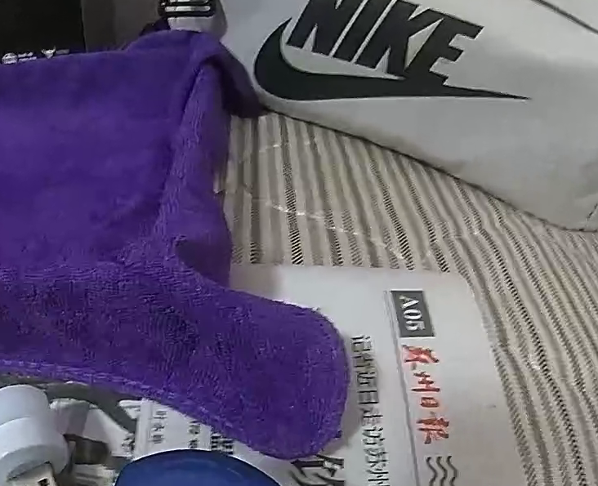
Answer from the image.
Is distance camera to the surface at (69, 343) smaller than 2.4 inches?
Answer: No.
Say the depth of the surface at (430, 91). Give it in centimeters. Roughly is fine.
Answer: 24 centimeters.
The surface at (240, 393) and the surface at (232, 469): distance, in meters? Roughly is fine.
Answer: 0.03 meters.
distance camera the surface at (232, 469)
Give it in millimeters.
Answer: 94 millimeters.
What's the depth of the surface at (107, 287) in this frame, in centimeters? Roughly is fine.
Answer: 12 centimeters.
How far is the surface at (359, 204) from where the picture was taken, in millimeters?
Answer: 237 millimeters.
